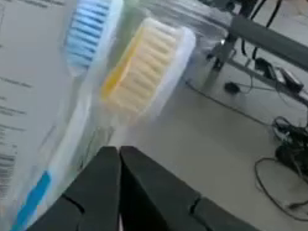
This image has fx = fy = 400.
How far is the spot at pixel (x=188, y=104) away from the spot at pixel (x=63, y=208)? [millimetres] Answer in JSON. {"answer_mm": 2486}
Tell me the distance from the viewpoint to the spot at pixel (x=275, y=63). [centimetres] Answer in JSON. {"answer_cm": 286}
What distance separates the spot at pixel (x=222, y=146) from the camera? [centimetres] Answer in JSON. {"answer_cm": 224}
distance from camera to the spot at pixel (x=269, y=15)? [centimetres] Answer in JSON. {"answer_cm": 312}
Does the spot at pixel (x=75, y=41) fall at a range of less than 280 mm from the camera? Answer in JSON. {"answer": true}
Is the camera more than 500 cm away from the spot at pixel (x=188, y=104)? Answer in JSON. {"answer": false}
